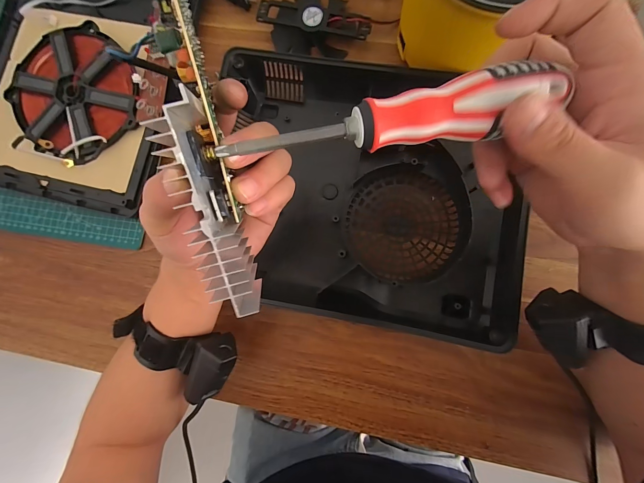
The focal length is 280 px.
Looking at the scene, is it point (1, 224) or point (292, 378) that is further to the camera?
point (1, 224)

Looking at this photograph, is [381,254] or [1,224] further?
[1,224]

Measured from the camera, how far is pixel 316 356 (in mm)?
328

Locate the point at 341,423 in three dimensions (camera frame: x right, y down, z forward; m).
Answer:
(0.022, 0.204, 0.318)

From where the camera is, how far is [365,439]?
403 mm

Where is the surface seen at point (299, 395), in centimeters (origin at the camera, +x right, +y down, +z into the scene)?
(-2.5, 17.6, 32.4)

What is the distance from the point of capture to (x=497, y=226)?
0.975ft

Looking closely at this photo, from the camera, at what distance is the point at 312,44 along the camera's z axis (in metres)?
0.363

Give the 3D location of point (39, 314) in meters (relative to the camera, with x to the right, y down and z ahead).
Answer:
(-0.360, 0.093, 0.362)

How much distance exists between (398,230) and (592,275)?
0.165m

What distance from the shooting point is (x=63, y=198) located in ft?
1.215

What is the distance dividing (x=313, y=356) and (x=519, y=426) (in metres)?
0.233

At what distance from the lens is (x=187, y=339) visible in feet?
0.863

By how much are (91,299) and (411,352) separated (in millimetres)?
399

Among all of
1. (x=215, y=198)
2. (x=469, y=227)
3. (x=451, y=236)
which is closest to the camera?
(x=215, y=198)

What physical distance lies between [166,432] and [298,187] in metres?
0.298

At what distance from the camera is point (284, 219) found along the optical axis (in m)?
0.331

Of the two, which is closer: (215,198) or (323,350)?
(215,198)

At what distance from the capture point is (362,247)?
1.052 ft

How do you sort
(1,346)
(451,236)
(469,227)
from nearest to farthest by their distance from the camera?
(469,227)
(451,236)
(1,346)

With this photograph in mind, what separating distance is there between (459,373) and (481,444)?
7.4 cm

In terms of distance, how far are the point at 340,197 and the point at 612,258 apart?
230 mm

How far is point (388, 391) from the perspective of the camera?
0.318 metres
